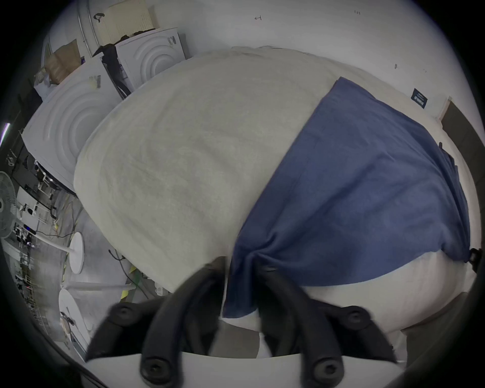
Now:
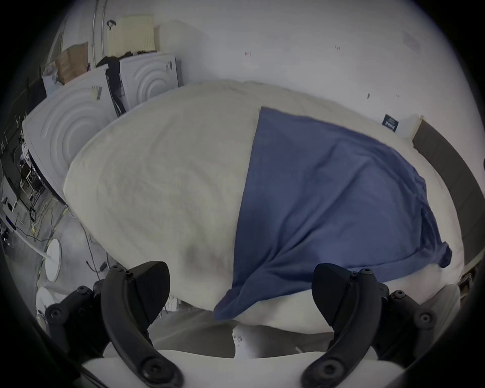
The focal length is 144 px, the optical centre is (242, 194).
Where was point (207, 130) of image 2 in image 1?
[219, 97]
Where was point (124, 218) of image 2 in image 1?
[124, 217]
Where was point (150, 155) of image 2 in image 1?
[151, 135]
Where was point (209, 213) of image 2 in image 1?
[225, 210]
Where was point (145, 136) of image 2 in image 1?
[147, 114]
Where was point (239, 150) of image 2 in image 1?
[262, 118]
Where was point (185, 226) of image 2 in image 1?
[193, 229]
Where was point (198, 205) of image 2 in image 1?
[210, 198]
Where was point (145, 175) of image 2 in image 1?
[145, 161]
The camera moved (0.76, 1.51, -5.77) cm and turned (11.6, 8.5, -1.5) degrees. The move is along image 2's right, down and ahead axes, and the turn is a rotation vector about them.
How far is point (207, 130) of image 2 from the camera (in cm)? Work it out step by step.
Same point in image 1: (219, 97)
Lens distortion: too large to triangulate
Estimated depth ≈ 30.7 cm
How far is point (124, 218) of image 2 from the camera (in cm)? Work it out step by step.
Same point in image 1: (124, 217)
Lens distortion: too large to triangulate
Estimated depth ≈ 16.5 cm
